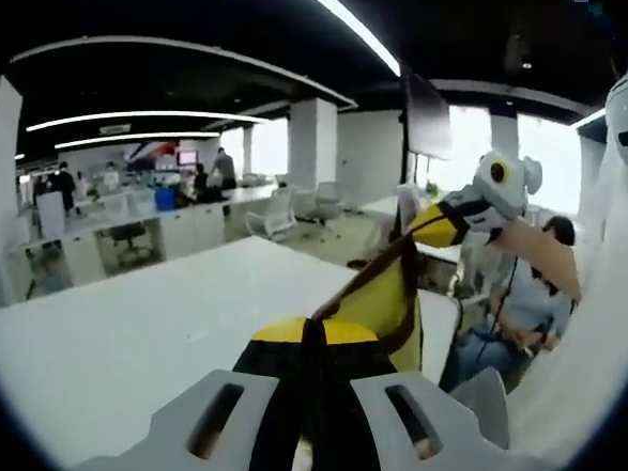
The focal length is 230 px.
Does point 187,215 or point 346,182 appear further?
point 346,182

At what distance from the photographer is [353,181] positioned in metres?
5.234

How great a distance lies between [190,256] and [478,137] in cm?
497.3

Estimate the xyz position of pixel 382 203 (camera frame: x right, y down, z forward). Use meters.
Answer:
(0.886, -0.409, 2.823)

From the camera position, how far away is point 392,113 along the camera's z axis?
4308 millimetres

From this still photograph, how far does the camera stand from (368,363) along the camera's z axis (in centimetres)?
6.9

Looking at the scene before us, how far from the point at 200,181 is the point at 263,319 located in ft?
14.157

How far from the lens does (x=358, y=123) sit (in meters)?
4.806

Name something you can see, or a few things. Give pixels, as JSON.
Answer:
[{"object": "white table", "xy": [121, 335]}, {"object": "garment", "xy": [388, 301]}]

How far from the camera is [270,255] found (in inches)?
44.51

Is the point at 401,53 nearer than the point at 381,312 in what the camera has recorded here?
No

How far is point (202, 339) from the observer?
53.5 centimetres

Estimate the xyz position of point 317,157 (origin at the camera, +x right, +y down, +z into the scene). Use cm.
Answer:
(6.6, -154.6, 431.9)

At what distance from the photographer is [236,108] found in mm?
4925

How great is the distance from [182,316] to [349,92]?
4.718 m

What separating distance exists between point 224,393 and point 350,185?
17.979ft

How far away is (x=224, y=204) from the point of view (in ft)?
8.479

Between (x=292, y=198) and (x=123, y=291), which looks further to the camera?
(x=292, y=198)
